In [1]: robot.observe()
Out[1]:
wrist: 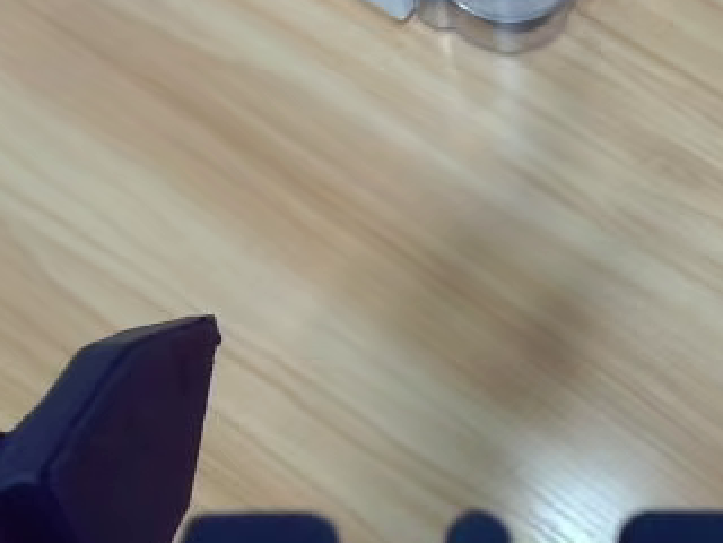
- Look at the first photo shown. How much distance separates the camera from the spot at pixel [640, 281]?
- Around 11.7in
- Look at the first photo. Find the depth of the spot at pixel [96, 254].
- Around 13.9in
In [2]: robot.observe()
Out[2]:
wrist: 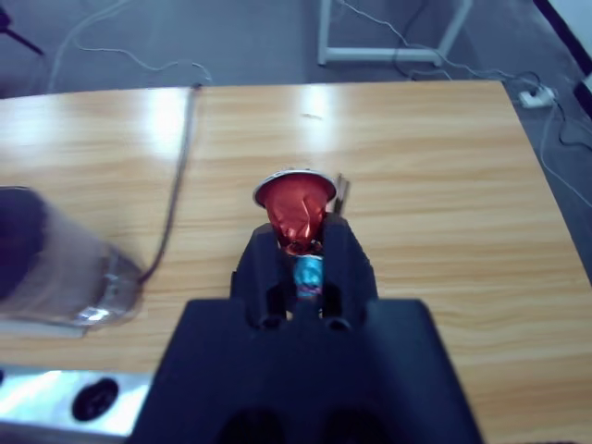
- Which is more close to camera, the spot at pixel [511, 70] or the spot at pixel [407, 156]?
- The spot at pixel [407, 156]
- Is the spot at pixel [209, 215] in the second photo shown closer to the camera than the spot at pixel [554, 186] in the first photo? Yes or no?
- No
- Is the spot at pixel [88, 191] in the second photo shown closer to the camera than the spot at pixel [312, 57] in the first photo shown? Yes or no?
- No
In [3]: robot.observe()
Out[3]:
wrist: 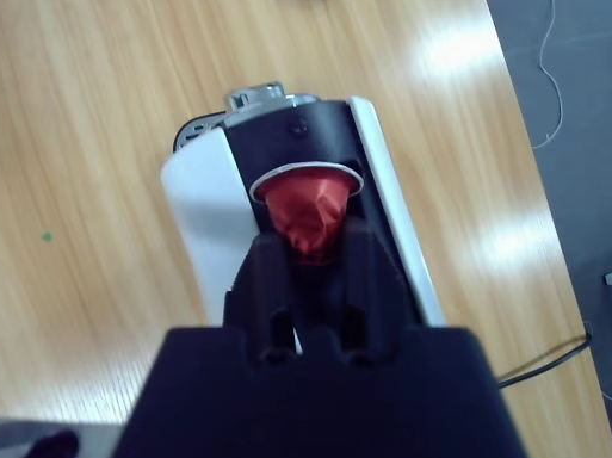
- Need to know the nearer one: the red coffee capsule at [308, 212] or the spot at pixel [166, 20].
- The red coffee capsule at [308, 212]
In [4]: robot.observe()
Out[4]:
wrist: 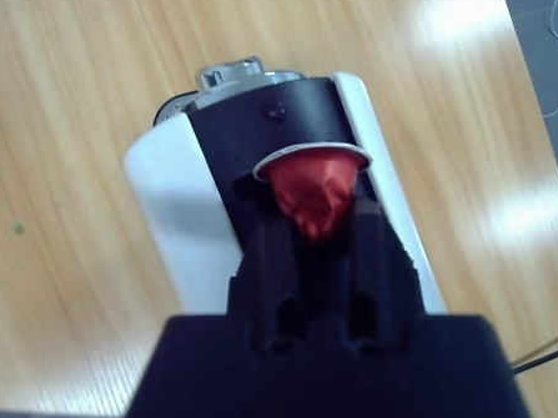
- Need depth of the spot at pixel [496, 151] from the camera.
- Around 15.4in
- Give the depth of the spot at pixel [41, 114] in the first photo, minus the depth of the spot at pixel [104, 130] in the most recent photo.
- 2.3in
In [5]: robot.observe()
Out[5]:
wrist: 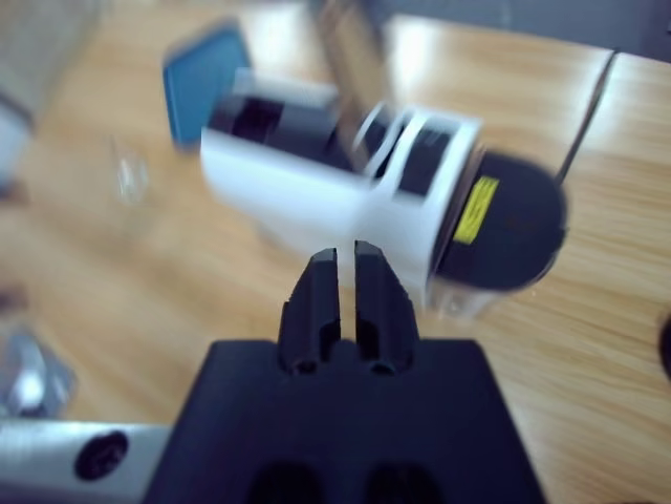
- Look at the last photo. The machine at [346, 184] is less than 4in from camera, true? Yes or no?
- No
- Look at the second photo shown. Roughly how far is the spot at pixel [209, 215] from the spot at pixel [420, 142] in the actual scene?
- Around 14.3in
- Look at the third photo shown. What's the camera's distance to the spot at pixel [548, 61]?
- Around 59.4in
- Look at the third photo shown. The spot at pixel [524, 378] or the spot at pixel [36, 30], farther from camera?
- The spot at pixel [524, 378]
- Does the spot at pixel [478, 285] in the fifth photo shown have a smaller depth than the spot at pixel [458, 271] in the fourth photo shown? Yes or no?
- Yes
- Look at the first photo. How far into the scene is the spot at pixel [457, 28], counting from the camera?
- Around 13.2in
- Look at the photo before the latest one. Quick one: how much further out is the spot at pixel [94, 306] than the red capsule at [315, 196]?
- Around 7.7in
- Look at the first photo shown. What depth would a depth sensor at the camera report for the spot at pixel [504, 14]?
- Around 12.1in
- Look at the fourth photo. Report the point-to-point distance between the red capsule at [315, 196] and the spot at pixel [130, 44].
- Around 11.3in
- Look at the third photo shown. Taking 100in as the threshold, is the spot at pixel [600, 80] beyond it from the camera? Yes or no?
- No
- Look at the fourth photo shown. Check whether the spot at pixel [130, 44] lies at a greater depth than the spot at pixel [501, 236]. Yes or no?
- No
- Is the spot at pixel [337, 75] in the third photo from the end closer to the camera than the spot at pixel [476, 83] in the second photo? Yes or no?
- Yes
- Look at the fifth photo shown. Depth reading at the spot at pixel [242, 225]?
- Around 18.8in
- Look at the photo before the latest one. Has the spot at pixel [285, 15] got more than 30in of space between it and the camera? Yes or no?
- No
